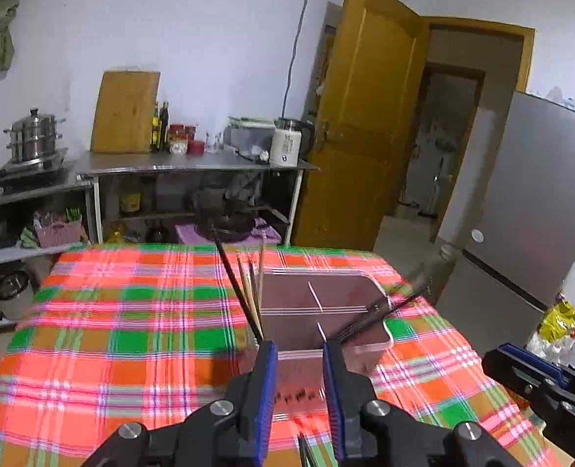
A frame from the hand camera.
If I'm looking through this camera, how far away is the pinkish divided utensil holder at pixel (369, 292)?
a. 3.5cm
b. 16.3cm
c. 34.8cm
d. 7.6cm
c

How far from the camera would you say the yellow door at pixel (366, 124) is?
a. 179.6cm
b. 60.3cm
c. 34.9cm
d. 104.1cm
a

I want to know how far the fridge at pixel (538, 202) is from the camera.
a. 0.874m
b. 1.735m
a

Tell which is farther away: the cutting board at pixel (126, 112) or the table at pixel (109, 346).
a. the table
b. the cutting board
b

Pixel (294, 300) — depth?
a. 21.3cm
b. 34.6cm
b

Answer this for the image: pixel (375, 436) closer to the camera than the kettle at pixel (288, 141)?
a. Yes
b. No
a

